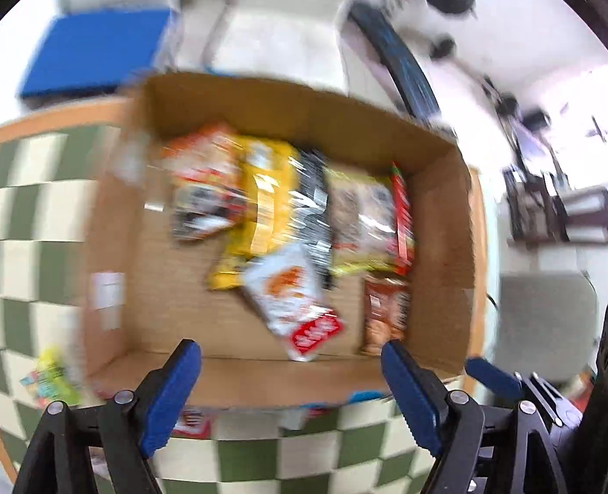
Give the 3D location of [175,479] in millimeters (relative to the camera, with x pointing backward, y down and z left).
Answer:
(-208, 285, 157)

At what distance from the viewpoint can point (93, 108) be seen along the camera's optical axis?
23.0cm

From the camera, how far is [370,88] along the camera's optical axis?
123.9 centimetres

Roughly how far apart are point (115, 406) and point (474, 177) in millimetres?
552

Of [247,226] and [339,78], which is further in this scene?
[339,78]

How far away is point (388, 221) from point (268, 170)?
141 millimetres

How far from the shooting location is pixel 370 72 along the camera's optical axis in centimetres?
126.5

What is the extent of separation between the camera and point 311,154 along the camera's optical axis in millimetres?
286

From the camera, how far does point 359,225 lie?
282 mm

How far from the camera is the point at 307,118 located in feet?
0.83

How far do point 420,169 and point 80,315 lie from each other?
0.39 metres

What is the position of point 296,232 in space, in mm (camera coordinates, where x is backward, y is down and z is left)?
(-261, -14, 7)

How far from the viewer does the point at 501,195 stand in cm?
151.9

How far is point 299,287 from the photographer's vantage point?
0.26 m

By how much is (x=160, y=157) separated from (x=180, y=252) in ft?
0.35

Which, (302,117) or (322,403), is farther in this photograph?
(302,117)

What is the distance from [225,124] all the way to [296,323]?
8.68 inches

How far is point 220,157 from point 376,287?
22.2 centimetres

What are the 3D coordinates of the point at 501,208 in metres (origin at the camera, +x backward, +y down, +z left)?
(-1.501, -0.299, -1.394)

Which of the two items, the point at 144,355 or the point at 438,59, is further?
the point at 438,59

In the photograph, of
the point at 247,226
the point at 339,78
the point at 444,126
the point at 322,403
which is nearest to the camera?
the point at 322,403

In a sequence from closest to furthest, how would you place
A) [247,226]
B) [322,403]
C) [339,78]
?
1. [322,403]
2. [247,226]
3. [339,78]

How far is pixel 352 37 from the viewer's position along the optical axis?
1284mm
